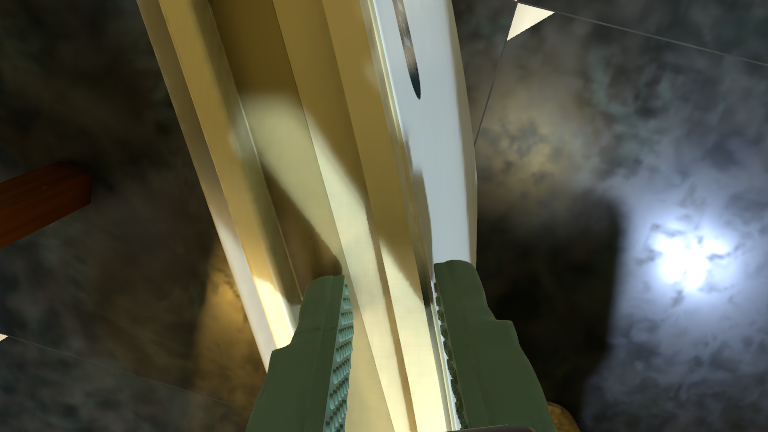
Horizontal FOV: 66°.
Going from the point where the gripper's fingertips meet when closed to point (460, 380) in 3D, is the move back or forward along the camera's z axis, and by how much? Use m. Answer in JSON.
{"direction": "back", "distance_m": 0.058}

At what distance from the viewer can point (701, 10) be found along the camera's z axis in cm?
54.4

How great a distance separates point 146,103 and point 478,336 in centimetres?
63.0

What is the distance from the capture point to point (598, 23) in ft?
1.842

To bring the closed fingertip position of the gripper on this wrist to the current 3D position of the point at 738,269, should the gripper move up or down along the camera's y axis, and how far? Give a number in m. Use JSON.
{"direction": "down", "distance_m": 0.034}

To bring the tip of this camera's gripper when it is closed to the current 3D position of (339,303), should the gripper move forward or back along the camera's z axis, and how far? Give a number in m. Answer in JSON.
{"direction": "back", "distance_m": 0.020}

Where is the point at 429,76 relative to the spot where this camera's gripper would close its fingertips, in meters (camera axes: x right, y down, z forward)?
(0.017, -0.082, 0.083)

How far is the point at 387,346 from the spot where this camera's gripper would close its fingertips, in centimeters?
1.8

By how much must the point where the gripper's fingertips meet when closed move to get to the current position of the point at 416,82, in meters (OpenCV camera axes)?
(0.008, -0.067, 0.029)

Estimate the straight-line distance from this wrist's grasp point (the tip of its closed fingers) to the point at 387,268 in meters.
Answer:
0.015

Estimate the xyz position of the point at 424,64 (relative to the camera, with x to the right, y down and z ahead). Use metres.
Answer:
(0.017, -0.062, 0.239)

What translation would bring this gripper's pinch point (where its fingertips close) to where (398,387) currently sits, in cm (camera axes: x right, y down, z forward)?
(0.2, 3.0, 1.2)

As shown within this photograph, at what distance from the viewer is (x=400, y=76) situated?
0.566 feet

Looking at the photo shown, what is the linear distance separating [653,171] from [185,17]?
1.845 ft

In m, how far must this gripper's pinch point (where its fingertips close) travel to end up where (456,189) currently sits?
0.145

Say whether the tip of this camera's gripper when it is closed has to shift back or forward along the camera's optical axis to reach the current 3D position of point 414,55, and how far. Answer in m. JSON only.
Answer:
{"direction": "forward", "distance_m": 0.036}

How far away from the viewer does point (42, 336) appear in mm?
799

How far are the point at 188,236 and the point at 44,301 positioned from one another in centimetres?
24.1

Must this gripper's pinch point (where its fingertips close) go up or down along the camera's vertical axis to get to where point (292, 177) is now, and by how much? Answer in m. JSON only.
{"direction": "up", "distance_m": 0.033}

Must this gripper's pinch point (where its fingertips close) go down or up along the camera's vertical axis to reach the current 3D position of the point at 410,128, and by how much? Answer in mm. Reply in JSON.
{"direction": "up", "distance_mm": 49}
